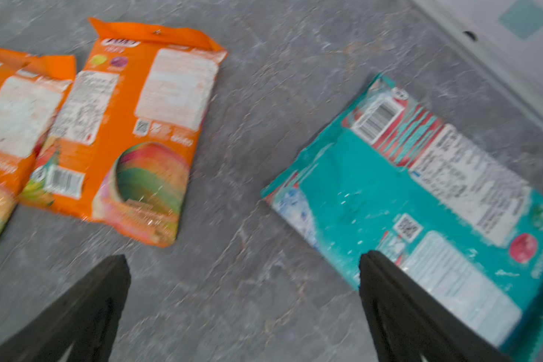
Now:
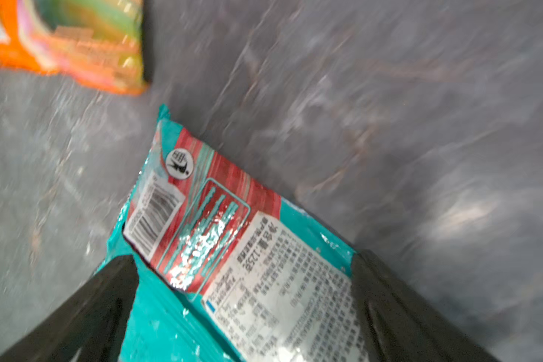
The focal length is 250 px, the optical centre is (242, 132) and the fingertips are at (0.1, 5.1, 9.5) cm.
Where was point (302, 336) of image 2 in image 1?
out of view
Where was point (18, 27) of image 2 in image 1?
[96, 193]
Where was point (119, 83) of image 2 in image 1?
[154, 237]
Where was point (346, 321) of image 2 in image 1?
out of view
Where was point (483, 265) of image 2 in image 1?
out of view
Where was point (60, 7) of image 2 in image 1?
[135, 189]
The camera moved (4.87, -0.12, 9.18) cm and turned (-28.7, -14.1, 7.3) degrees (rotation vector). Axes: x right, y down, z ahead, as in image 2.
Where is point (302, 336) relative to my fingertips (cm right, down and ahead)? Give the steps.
Same point in image 1: out of view, so can't triangulate
Depth ≈ 8.8 cm
Right of the camera ≈ 2.1 cm
Down from the camera ≈ 6.7 cm
From the fingertips = (right, down, depth) - fingertips = (2.1, 6.7, 8.8) - (0.1, 5.1, 9.5) = (2.0, 1.6, -0.7) cm
Between the fingers? maybe
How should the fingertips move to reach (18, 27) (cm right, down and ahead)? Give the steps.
Same point in image 1: (96, 193)
Lens distortion: small
Corrected for the turn = (96, 193) rotated by (28.7, 14.1, -7.3) degrees = (171, 78)
Shift in x = 171 - 18 = 153 px
Pixels from centre = 171 - 242 = -71 px
Depth = (focal length · move right - pixels from centre · move ahead) / shift = (250 · 4.87 - (-71) · 9.18) / 153 = (1217.5 - (-651.78)) / 153 = 1869.28 / 153 = 12.2 cm
Right of the camera ≈ -11.0 cm
Down from the camera ≈ -4.8 cm
From the fingertips = (right, down, depth) - fingertips = (-11.0, -4.8, 12.2) - (0.1, 5.1, 9.5) = (-11.1, -9.9, 2.7) cm
Between the fingers? no
